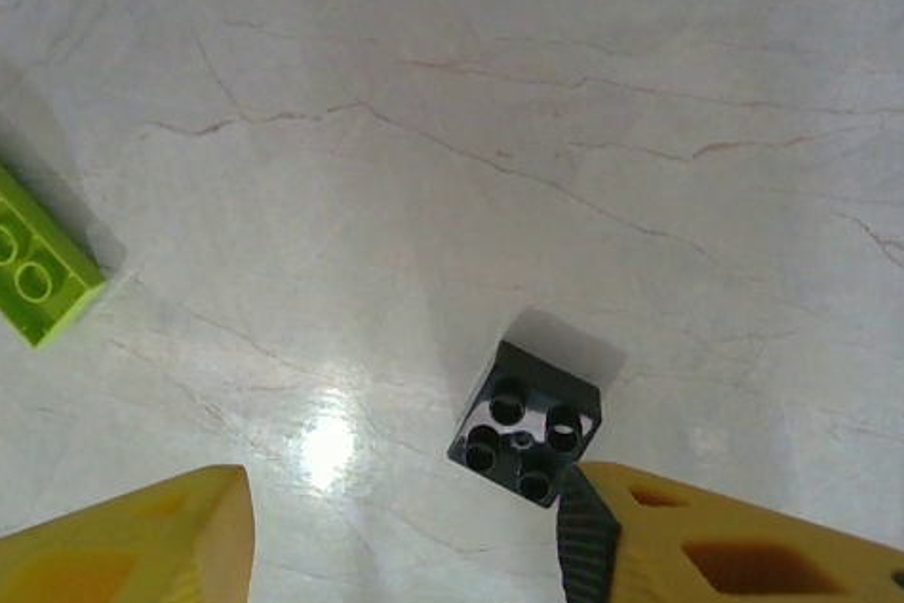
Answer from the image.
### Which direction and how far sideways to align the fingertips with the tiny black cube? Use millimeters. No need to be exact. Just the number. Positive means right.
35

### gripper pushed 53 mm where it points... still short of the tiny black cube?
yep

